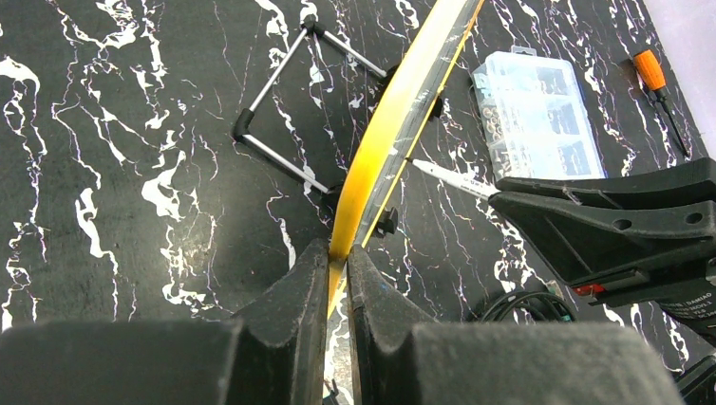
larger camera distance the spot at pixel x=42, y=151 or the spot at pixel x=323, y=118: spot at pixel x=323, y=118
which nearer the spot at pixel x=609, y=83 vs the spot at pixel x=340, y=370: spot at pixel x=340, y=370
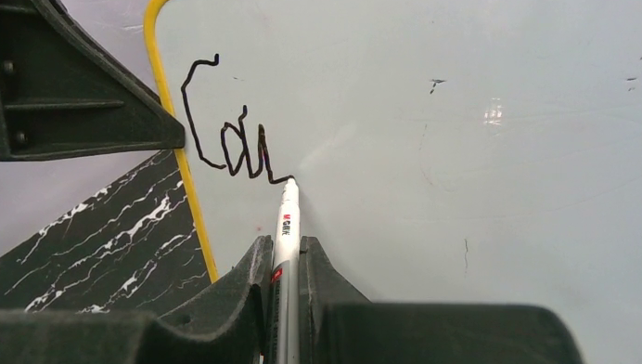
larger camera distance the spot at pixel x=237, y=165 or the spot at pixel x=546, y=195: spot at pixel x=237, y=165
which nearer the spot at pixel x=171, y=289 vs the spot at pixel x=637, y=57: spot at pixel x=637, y=57
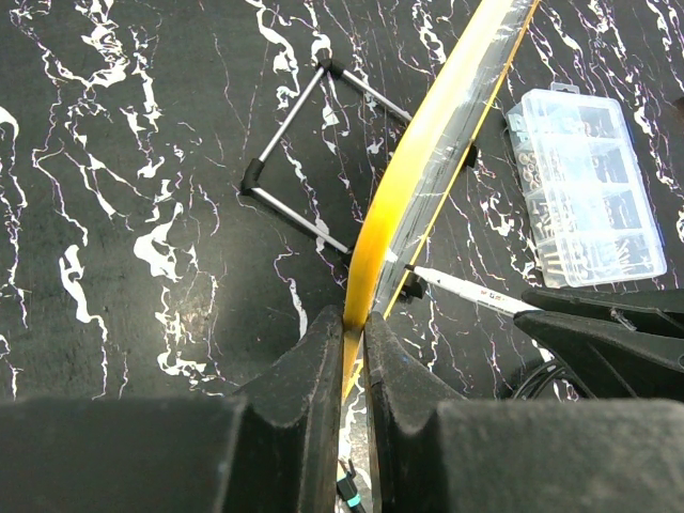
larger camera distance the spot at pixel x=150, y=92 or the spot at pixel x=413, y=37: spot at pixel x=413, y=37
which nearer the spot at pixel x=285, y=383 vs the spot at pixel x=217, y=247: spot at pixel x=285, y=383
